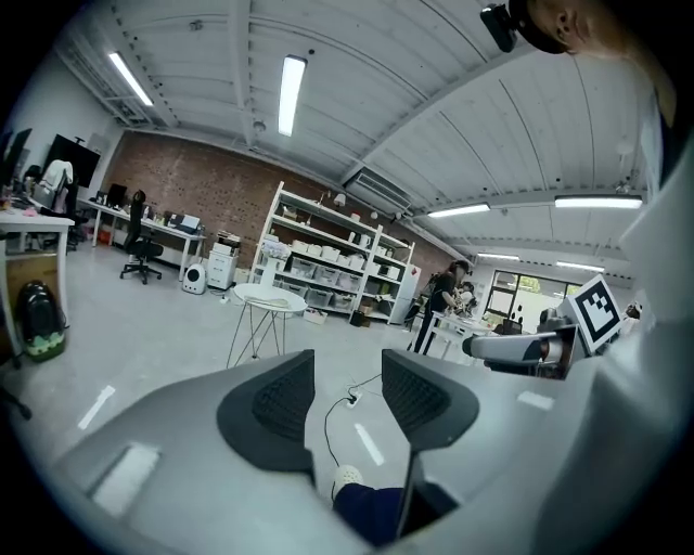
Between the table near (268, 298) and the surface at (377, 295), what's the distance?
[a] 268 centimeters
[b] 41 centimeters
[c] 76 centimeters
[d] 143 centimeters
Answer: a
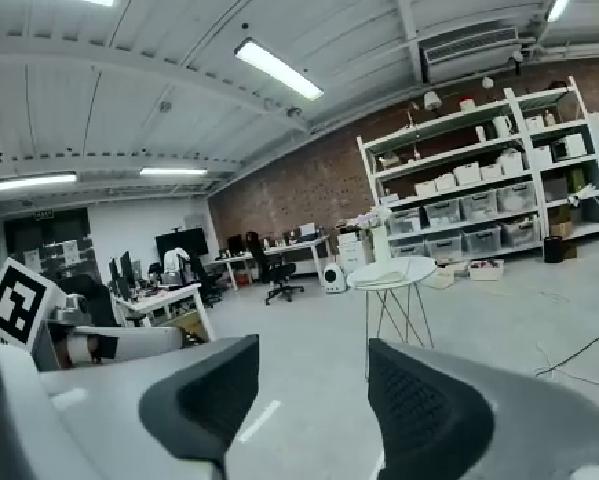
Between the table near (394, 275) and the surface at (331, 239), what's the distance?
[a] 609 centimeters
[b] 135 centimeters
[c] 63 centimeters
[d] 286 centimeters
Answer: d
